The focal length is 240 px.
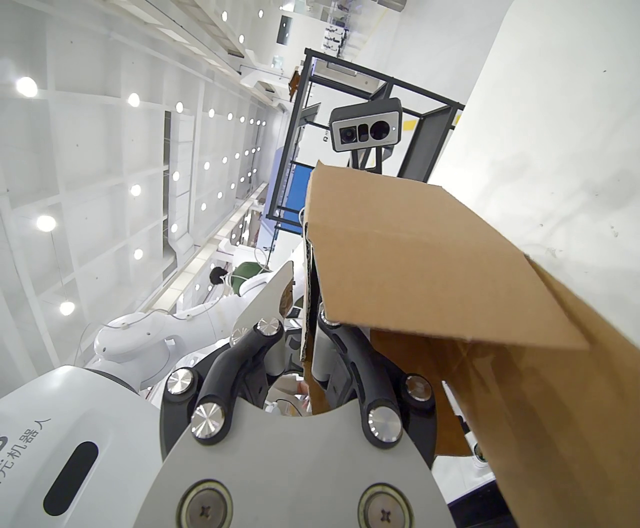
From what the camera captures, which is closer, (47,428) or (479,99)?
(47,428)

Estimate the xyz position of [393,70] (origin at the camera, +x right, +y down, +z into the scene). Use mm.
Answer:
(1020, -2103, 2590)

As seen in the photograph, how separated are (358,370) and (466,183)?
480 millimetres

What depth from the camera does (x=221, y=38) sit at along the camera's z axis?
4237 millimetres

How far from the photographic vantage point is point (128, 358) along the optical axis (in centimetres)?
40.4

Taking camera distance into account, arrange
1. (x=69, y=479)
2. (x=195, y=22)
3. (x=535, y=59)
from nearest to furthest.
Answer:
(x=69, y=479)
(x=535, y=59)
(x=195, y=22)

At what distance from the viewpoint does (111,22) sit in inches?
99.74

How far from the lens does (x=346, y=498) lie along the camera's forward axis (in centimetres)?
4.5

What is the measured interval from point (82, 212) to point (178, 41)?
3008 mm

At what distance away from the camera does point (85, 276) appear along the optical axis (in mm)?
3105

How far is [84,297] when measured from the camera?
3.15 m

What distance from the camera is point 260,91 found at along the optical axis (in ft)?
17.39

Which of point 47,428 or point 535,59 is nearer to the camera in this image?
point 47,428

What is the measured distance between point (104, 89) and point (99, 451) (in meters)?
3.97

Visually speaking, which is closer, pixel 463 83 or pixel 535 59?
pixel 535 59

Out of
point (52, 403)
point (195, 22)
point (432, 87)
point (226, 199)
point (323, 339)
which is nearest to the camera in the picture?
point (323, 339)

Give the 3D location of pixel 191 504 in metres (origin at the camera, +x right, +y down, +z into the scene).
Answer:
(-0.022, 0.049, 0.044)

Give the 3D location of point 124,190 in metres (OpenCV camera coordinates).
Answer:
(-2.565, -0.933, 3.400)

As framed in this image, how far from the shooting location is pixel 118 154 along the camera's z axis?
10.333 ft

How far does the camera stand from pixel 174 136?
4081 mm

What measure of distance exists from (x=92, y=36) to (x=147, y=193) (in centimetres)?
205.5

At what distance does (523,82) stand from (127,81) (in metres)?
4.24

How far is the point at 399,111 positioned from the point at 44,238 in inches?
145.75
